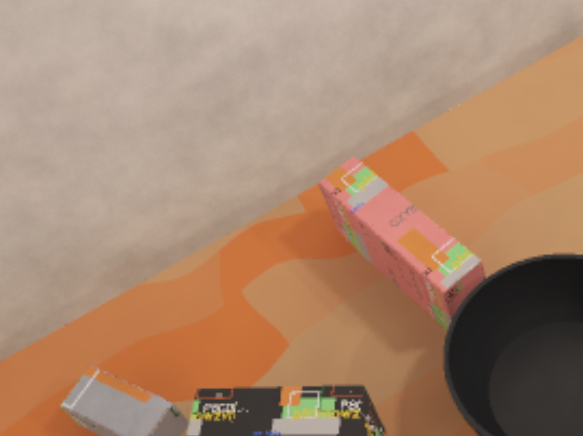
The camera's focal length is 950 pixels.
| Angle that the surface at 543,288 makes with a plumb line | 21 deg |
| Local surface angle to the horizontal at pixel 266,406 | 0 deg |
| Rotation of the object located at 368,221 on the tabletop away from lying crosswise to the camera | 55 deg |
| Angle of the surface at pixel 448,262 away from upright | 90 deg |
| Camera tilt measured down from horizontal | 48 deg |
